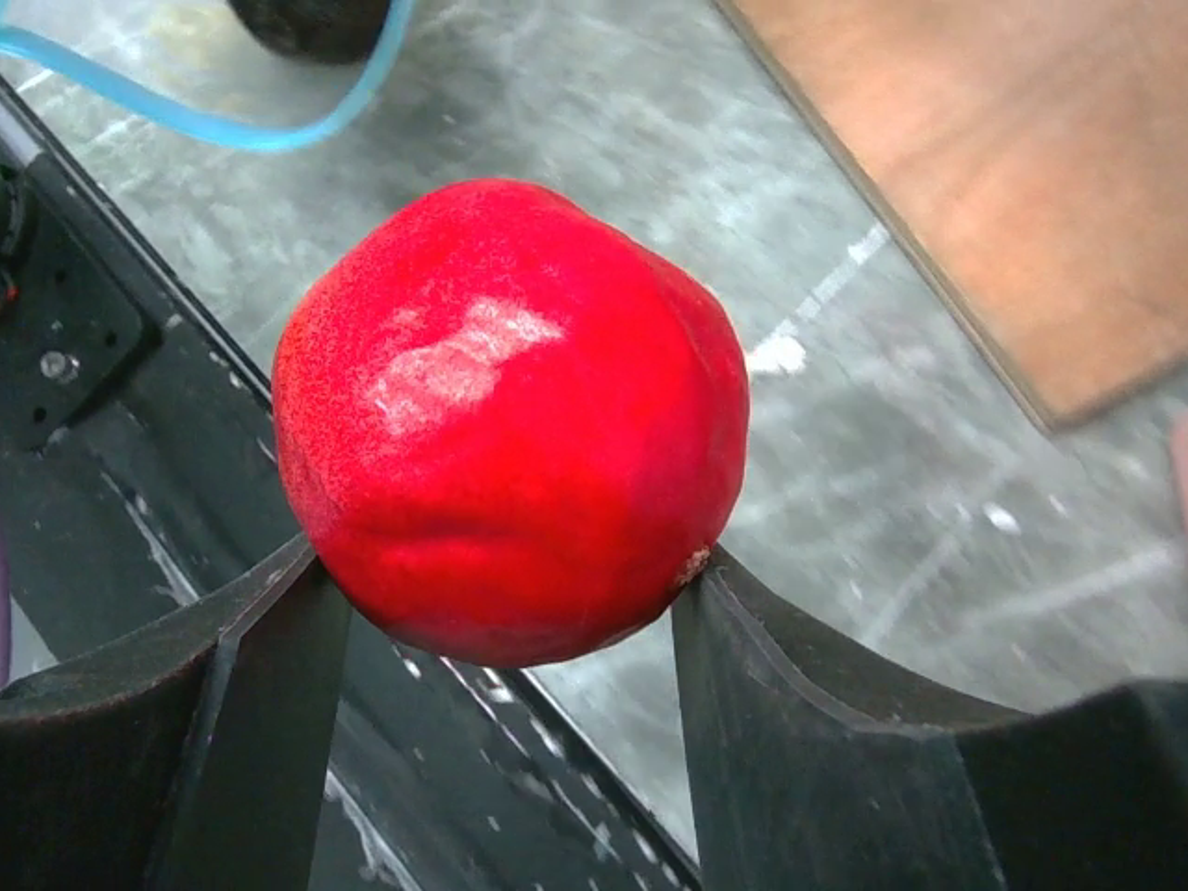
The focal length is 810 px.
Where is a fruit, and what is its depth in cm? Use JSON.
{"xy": [509, 420], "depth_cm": 10.0}
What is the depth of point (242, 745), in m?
0.087
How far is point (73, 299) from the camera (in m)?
0.318
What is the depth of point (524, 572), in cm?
10.4
